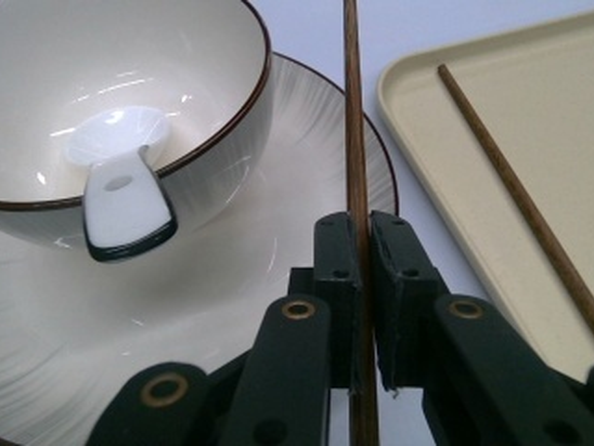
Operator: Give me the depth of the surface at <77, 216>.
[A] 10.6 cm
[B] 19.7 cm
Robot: A
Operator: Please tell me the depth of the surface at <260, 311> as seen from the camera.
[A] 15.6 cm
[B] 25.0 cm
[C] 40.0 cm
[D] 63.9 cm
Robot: A
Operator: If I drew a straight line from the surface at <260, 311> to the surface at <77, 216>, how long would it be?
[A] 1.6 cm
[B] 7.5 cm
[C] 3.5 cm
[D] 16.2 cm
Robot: B
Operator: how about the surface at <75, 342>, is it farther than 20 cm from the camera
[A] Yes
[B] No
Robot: B
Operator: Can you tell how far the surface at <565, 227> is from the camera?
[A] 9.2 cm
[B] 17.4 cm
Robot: B
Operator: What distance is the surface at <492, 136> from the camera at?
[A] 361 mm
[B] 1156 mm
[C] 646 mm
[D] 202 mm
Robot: D
